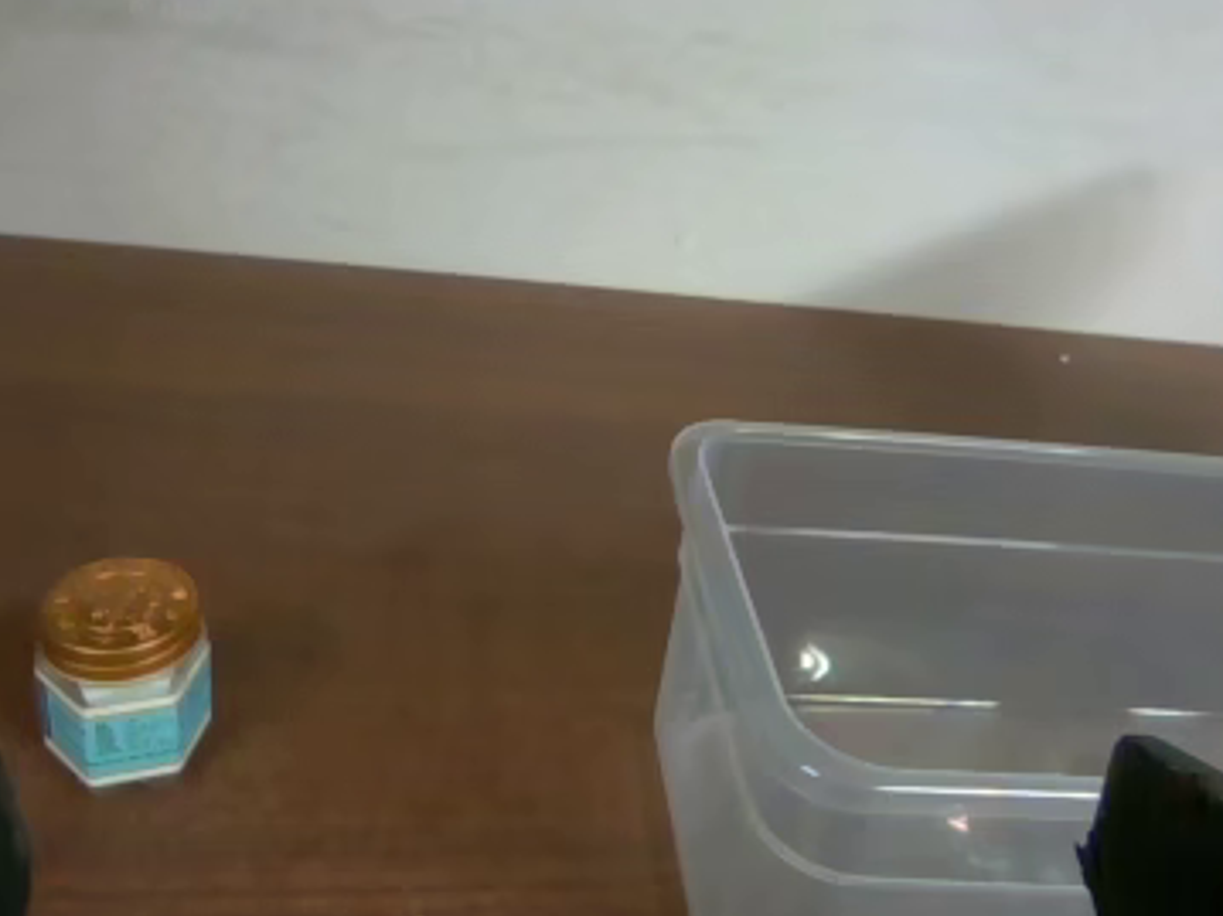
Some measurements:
1. Ranking the container at column 969, row 607 and the jar by distance from the camera, which comes out farther? Answer in a sentence.
Comparing how far the container at column 969, row 607 and the jar are from the camera, the farther is the container.
2. how wide would u say the jar is
Use centimeters. Answer in a sentence.
The span of the jar from edge to edge is 4.2 cm.
3. Taking depth into account, what's the distance between the container at column 969, row 607 and the jar at column 124, row 645, in centimeters? Answer in a sentence.
Going straight from the container at column 969, row 607 to the jar at column 124, row 645 covers 24.9 cm.
